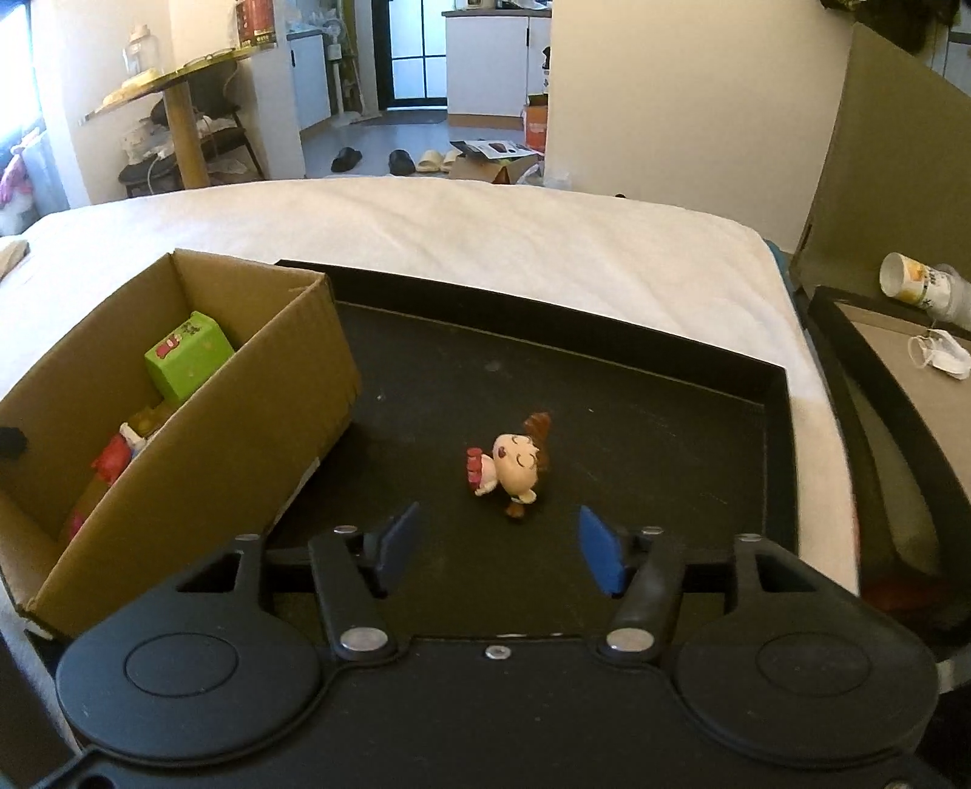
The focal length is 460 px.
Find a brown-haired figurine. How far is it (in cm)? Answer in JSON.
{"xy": [517, 461], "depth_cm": 20.8}
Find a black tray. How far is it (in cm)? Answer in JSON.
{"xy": [672, 431], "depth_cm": 25.5}
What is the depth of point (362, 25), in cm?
218.8
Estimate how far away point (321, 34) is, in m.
1.983
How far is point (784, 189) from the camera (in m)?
1.118
